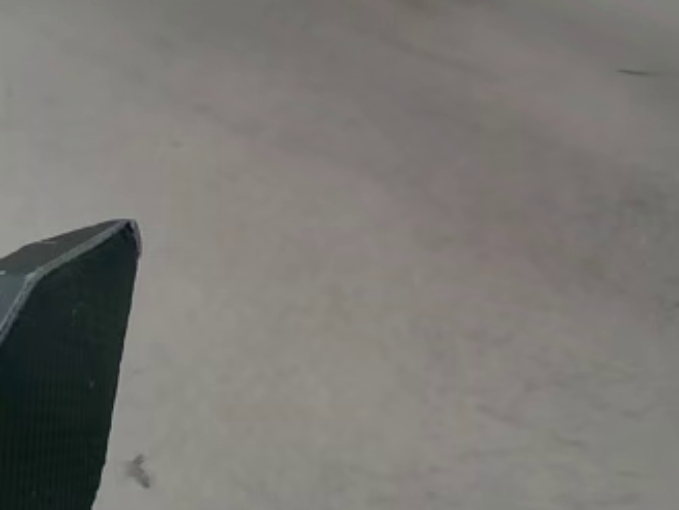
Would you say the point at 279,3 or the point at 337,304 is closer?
the point at 337,304

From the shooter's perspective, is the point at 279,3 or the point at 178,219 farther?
the point at 279,3

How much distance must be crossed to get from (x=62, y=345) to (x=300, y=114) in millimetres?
222

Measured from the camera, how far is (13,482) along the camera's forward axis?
0.07m

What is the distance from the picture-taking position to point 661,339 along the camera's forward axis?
0.785 ft

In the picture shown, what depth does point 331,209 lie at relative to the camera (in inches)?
10.20

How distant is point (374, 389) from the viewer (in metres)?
0.21

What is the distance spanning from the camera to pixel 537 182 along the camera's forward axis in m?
0.28

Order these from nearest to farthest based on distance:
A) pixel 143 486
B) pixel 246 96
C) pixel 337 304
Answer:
pixel 143 486 → pixel 337 304 → pixel 246 96

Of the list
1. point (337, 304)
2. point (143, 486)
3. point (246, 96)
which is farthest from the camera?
point (246, 96)

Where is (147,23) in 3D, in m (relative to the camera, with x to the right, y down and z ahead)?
(-0.078, -0.094, 0.324)

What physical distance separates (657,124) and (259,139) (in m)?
0.16

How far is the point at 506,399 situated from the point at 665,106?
18.3 centimetres

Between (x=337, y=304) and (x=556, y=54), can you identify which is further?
(x=556, y=54)

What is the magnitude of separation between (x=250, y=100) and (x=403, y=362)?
4.84 inches

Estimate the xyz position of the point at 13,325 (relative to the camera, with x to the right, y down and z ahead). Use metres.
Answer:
(-0.028, 0.006, 0.070)

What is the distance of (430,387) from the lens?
0.22 m

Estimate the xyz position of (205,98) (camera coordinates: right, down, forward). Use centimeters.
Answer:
(-4.8, -5.7, 29.1)

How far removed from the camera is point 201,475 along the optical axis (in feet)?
0.62

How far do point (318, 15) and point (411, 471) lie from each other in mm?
219

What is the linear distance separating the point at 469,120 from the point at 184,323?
0.14 meters

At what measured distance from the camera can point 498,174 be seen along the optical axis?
28.4 cm

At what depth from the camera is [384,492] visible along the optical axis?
19.3cm
